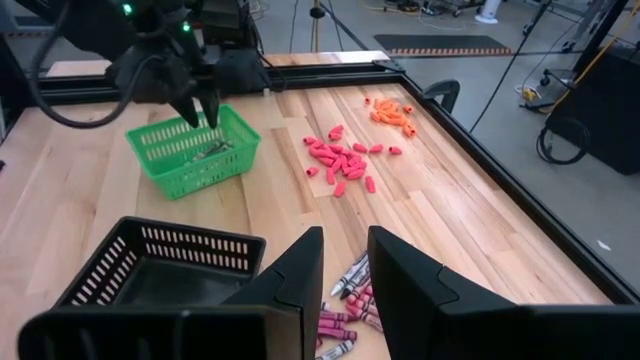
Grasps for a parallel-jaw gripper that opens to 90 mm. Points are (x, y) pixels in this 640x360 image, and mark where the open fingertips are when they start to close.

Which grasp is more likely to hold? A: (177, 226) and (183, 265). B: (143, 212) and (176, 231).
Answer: A

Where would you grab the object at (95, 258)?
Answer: [[177, 270], [183, 222]]

